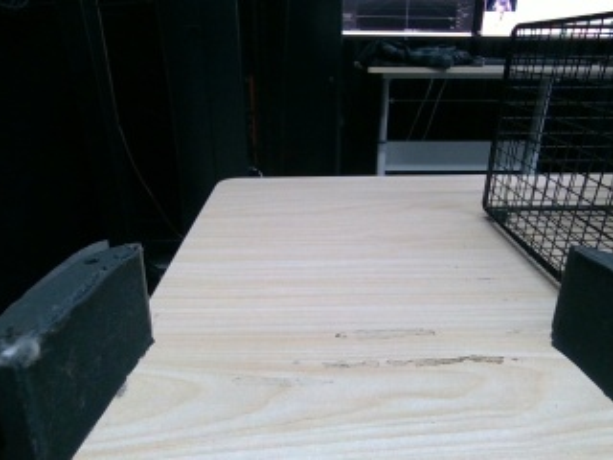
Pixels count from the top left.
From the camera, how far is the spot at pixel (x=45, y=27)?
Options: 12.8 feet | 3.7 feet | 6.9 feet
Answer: 3.7 feet
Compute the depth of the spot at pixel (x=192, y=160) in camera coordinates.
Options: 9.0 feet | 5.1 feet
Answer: 5.1 feet
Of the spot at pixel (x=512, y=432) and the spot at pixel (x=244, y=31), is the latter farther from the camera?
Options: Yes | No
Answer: Yes
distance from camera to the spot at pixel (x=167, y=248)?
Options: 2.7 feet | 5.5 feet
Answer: 5.5 feet
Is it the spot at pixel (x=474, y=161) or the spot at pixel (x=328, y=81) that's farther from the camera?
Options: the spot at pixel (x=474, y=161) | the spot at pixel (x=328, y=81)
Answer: the spot at pixel (x=474, y=161)
